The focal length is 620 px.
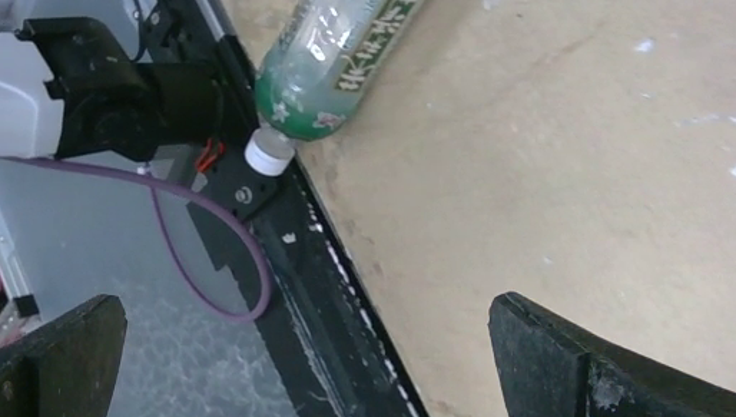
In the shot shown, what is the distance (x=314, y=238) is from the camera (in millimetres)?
456

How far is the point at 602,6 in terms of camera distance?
0.318 metres

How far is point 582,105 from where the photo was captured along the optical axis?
33.0 cm

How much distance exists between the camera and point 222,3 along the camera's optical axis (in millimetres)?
484

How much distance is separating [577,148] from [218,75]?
278 mm

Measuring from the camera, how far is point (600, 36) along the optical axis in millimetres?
321

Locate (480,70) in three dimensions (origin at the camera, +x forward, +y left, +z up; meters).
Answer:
(0.362, -0.063, 0.078)

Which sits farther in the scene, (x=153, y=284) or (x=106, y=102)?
(x=153, y=284)

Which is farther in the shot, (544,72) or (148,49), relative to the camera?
(148,49)

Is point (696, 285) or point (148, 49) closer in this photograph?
point (696, 285)

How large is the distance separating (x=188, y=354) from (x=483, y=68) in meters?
0.386

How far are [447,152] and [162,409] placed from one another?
425mm

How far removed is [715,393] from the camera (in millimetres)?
90

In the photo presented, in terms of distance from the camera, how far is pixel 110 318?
5.31 inches

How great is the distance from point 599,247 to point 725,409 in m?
0.265

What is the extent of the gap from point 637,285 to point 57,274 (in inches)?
25.47

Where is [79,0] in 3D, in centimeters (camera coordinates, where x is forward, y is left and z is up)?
(60.0, 28.8, 20.7)

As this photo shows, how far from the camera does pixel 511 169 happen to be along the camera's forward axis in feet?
1.177

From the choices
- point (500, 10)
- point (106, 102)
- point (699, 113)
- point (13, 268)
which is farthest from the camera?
point (13, 268)

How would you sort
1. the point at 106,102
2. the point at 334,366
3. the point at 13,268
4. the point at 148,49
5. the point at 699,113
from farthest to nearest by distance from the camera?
the point at 13,268
the point at 148,49
the point at 334,366
the point at 106,102
the point at 699,113

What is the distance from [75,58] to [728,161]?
36.3cm

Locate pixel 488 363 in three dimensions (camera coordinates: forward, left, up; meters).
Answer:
(0.386, -0.074, -0.096)

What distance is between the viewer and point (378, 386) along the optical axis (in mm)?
440
